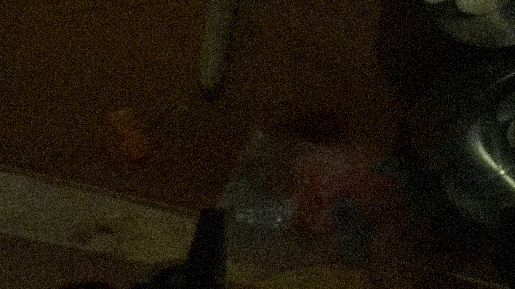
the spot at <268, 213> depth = 23.9 centimeters.
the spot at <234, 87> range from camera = 24.6 centimeters.
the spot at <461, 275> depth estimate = 32.3 centimeters.
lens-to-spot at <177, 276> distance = 11.4 centimeters.
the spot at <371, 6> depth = 22.4 centimeters.
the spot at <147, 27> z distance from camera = 23.0 centimeters.
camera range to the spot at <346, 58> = 23.8 centimeters.
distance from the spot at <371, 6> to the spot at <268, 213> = 10.5 centimeters.
